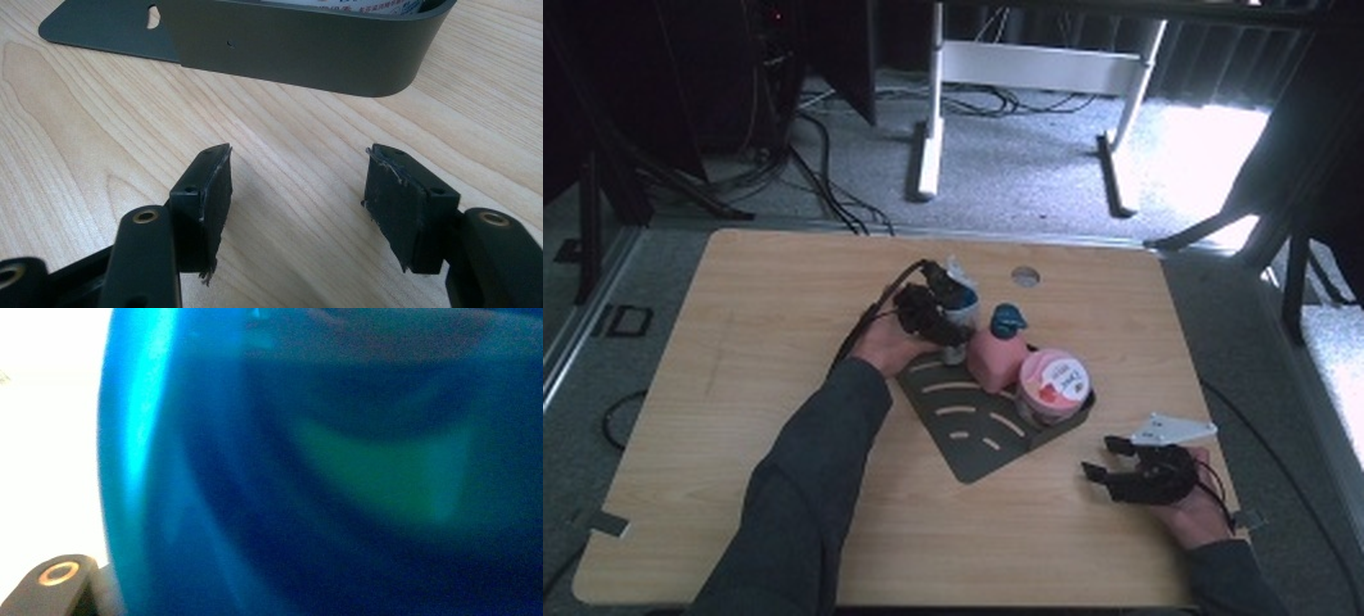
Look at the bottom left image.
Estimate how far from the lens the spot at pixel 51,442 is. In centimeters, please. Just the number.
21.7
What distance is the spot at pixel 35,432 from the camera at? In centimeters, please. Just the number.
22.1
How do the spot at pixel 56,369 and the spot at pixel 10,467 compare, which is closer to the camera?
spot at pixel 10,467
